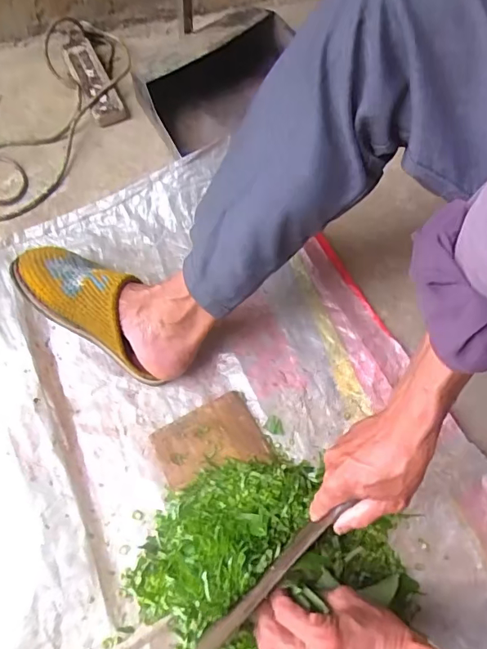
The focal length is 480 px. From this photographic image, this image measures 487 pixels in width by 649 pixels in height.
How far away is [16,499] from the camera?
0.573 metres

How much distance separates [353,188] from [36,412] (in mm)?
470

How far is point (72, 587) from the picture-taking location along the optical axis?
1.751ft

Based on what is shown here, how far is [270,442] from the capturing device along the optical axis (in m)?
0.606

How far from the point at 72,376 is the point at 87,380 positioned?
0.069 ft

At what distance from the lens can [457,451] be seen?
1.957 feet

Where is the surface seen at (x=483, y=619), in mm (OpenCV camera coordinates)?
(265, 326, 525)

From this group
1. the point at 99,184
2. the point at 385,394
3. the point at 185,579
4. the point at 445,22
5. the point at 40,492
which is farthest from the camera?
the point at 99,184

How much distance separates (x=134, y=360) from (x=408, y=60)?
1.439 feet

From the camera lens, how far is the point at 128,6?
0.857m

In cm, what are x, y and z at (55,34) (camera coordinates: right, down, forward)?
(-34.1, -52.5, 86.3)

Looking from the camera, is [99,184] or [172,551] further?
[99,184]

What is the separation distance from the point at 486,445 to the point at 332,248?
337mm

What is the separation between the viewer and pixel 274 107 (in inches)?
16.71

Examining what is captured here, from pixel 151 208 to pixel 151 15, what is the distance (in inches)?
16.73

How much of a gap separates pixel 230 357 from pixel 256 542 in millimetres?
238

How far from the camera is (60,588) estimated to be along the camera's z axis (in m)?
0.539

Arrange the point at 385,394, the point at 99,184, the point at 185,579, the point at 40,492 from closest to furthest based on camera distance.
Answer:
the point at 185,579 → the point at 40,492 → the point at 385,394 → the point at 99,184

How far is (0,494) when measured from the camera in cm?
58.2

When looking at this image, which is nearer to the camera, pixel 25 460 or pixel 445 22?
pixel 445 22

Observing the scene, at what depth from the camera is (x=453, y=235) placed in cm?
34.7

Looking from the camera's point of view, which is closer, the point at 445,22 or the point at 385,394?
the point at 445,22

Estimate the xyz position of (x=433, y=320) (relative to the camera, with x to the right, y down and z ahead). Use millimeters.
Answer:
(137, -3, 344)
